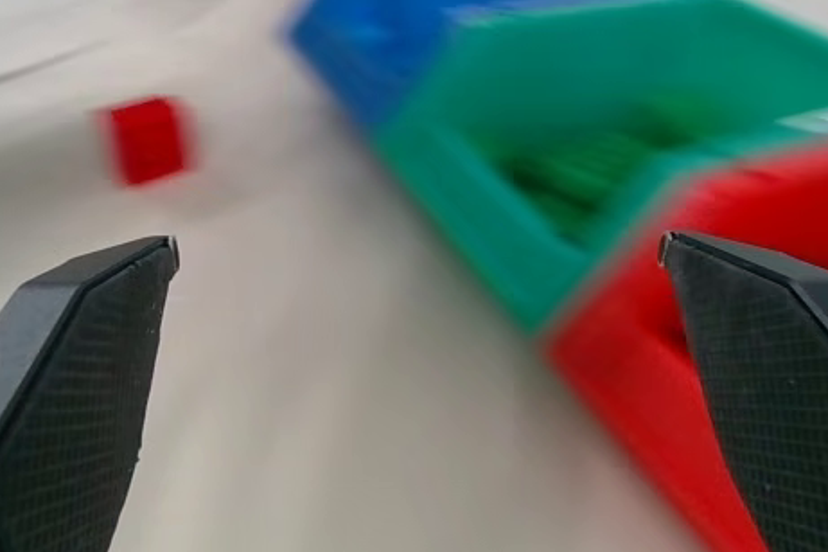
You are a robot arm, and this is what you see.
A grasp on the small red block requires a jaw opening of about 32 mm.
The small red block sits 298 mm from the camera.
